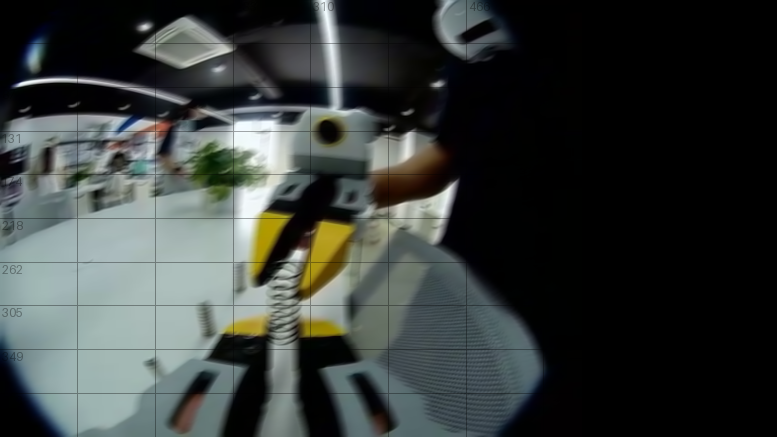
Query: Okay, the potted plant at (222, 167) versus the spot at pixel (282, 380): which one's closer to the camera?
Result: It looks like the spot at pixel (282, 380) is nearer.
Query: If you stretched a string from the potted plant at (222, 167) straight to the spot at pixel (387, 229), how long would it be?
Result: Estimated: 4272mm.
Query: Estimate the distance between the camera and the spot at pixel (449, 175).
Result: Around 260mm.
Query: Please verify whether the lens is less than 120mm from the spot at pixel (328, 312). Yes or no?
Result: No
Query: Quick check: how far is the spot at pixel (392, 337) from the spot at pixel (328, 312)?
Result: That's roughly 123mm.
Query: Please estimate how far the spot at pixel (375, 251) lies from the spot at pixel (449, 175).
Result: approx 2846mm
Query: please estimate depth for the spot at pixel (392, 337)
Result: I'd estimate 206mm.
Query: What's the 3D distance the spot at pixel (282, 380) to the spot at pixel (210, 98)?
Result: Close to 5875mm.
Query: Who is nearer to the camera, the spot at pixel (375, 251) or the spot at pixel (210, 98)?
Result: The spot at pixel (375, 251) is nearer the lens.
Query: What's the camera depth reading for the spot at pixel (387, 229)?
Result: It's roughly 4120mm from the lens.
